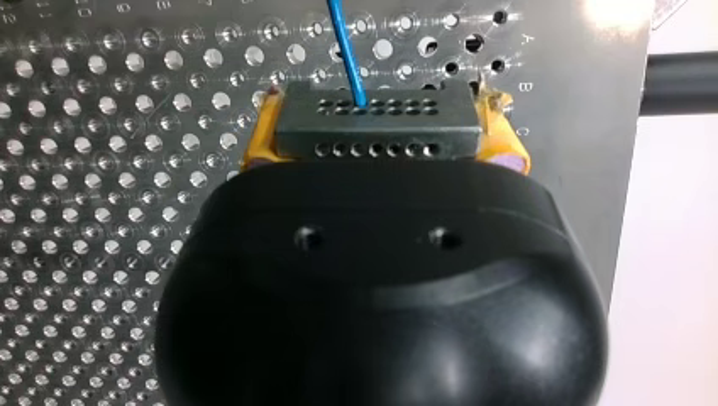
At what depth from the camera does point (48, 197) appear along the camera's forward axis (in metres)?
0.29

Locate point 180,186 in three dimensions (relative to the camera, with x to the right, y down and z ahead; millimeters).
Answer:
(-95, -11, 272)

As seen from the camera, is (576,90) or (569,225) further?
(569,225)

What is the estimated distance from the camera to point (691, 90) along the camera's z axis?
0.25 m

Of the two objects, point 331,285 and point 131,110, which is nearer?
point 331,285

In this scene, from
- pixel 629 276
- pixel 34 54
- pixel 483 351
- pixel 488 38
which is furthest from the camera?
pixel 629 276

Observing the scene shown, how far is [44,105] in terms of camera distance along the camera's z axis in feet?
0.86

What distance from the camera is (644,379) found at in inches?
12.34

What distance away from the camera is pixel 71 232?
0.961 ft

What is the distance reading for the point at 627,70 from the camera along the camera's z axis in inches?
8.72

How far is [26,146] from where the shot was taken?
274mm

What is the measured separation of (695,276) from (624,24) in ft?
0.51

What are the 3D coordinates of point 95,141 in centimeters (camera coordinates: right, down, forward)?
(-13.8, -3.5, 26.8)

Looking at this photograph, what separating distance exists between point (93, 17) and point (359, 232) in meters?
0.23

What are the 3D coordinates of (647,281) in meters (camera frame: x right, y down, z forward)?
(0.165, 0.042, 0.290)

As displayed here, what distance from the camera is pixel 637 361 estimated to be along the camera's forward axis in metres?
0.31

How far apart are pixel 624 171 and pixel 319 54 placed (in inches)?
6.01

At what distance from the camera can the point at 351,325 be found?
0.07 metres

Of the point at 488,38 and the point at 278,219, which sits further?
the point at 488,38

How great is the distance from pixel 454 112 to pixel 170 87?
176 mm

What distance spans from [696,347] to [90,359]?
0.38m

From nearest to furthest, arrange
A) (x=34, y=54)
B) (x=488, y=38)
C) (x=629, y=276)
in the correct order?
1. (x=488, y=38)
2. (x=34, y=54)
3. (x=629, y=276)

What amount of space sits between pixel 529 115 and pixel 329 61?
0.10 metres
